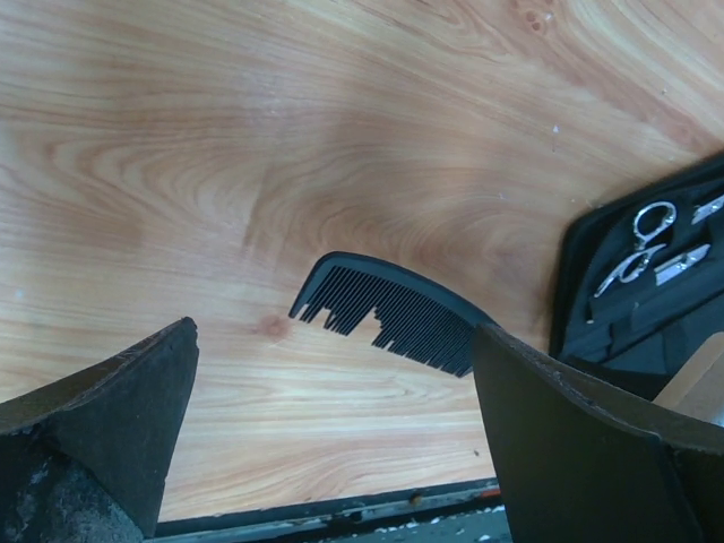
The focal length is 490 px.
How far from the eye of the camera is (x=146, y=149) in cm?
15.4

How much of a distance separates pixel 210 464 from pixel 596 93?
257mm

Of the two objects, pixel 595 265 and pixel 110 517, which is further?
pixel 595 265

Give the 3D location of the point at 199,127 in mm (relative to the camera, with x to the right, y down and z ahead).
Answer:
(-54, -48, 159)

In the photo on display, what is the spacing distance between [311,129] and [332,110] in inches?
0.40

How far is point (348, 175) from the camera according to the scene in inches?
7.66

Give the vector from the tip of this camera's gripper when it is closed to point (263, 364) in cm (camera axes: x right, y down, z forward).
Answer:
(-3.6, 2.3, 6.8)

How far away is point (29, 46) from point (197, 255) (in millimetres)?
80

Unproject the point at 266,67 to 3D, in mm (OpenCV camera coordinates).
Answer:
(-32, -68, 160)

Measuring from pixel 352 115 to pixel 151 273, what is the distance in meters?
0.094

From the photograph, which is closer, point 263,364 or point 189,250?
point 189,250

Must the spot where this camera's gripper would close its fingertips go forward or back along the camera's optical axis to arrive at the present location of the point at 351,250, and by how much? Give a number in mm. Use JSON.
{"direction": "forward", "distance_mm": 63}

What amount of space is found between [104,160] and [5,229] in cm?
3.7

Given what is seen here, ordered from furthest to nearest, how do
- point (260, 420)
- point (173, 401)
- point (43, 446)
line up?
point (260, 420), point (173, 401), point (43, 446)

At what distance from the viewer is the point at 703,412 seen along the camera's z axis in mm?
126

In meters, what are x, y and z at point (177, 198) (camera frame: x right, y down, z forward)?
(-0.064, -0.025, 0.165)

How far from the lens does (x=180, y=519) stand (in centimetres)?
24.0

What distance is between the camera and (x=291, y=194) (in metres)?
0.186

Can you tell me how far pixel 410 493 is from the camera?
0.348 m

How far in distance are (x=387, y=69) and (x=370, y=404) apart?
0.169m

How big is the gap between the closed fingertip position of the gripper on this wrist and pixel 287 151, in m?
0.071

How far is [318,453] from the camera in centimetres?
26.3

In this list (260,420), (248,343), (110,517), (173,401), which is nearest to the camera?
(110,517)

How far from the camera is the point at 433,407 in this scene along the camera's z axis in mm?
295

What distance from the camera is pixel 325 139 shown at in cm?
18.2

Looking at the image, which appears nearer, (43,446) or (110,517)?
(43,446)

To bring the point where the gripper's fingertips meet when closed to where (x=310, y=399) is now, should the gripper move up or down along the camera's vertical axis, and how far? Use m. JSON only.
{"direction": "down", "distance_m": 0.045}
